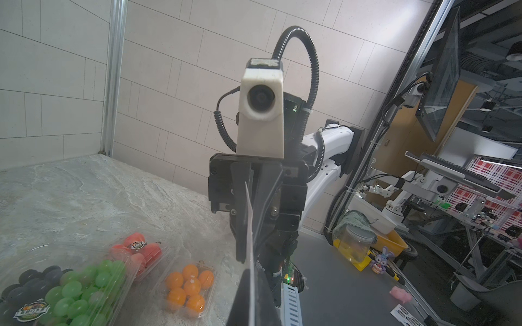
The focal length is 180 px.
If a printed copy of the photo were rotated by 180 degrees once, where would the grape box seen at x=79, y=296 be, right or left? right
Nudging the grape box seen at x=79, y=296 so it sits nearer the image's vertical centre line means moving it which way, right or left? right
